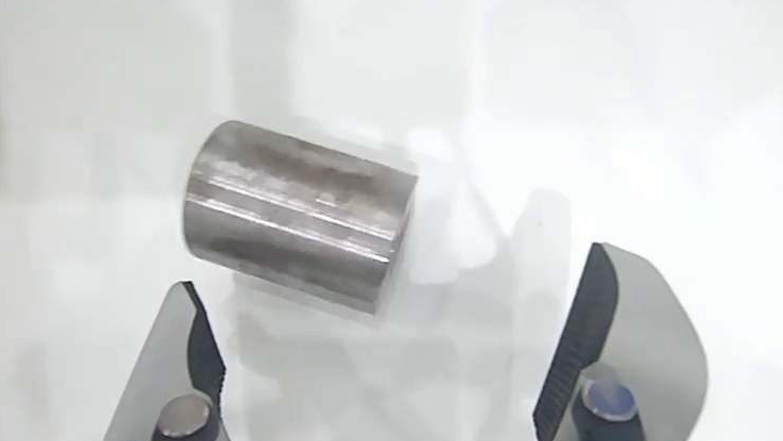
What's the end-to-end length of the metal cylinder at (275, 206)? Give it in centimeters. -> 5.2 cm.
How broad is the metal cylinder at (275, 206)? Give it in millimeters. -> 35 mm.
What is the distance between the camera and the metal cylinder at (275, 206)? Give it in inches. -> 4.8 in.
